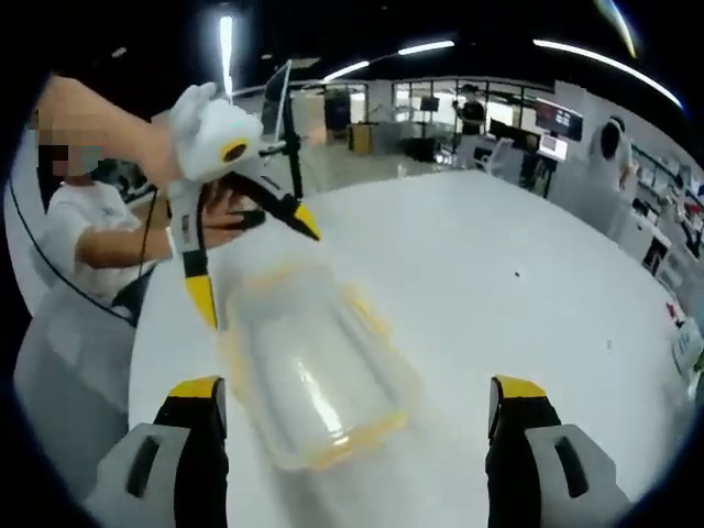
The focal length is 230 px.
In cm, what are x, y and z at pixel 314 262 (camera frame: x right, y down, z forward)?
(-6.6, -1.4, 36.2)

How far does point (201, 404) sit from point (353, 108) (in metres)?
5.709

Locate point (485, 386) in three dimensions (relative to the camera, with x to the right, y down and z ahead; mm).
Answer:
(130, 116, 187)

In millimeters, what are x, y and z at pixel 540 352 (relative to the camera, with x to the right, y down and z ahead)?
(224, 98, 204)

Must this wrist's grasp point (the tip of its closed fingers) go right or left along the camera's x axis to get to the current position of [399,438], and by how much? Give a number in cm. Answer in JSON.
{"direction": "right", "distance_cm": 2.6}

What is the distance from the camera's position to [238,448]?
145 millimetres

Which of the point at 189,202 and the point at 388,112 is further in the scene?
the point at 388,112

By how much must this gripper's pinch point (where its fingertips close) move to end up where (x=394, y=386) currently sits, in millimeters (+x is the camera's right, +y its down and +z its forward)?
(25, 54, 73)

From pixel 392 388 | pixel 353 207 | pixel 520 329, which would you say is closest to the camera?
pixel 392 388

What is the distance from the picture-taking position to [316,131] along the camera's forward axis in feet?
15.230

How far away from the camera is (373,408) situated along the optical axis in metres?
0.184

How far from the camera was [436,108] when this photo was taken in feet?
11.977

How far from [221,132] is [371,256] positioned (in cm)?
27.9

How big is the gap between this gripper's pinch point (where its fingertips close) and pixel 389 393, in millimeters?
91

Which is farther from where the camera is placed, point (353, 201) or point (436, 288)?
point (353, 201)

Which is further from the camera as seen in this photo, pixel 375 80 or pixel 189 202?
pixel 375 80

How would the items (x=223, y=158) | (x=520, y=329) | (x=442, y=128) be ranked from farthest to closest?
(x=442, y=128) → (x=520, y=329) → (x=223, y=158)

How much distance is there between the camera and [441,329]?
0.251 m

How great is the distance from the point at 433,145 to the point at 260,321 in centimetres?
503.5

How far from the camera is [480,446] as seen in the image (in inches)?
5.53

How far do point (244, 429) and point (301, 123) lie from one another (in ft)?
18.679

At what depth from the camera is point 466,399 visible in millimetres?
180

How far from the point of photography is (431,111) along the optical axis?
3739mm

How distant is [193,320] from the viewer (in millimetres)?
266

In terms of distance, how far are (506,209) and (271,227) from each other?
609mm

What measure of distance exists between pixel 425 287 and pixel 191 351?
0.319m

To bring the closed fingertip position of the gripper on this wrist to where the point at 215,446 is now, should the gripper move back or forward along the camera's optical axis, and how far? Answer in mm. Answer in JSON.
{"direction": "back", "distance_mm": 74}
